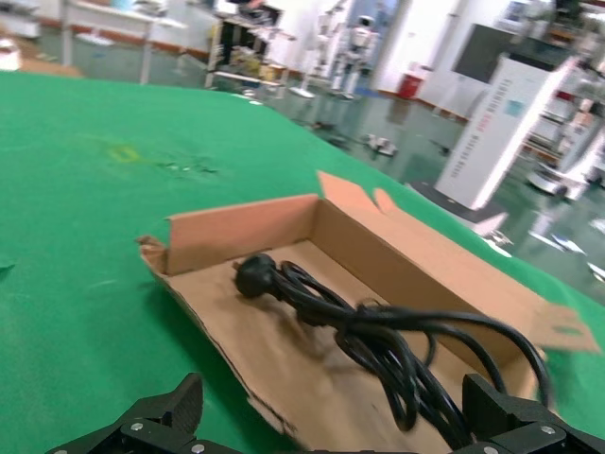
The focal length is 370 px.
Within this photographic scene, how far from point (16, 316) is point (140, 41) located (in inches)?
209.21

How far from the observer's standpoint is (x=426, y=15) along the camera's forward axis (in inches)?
235.88

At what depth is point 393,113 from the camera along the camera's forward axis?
5.961 meters

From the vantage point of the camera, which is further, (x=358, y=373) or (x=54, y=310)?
(x=358, y=373)

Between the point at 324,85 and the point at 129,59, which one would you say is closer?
the point at 129,59

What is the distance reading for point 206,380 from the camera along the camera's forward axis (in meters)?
0.235

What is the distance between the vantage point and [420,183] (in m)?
2.465

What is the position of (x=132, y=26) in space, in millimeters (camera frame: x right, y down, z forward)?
(-2082, -2451, 4443)

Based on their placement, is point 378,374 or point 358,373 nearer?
point 378,374

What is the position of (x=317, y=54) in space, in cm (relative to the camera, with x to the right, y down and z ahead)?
(18.8, -261.4, 552.0)

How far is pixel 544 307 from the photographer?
1.393 feet

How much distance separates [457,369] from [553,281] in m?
0.317

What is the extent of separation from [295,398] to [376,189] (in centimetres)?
40.1

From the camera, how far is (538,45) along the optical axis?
2.045 meters

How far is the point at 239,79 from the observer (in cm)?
449.0

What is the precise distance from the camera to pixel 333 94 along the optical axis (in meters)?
5.869

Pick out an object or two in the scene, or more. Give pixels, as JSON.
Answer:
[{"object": "cord", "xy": [378, 326]}]

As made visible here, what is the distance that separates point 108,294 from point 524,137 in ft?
8.084
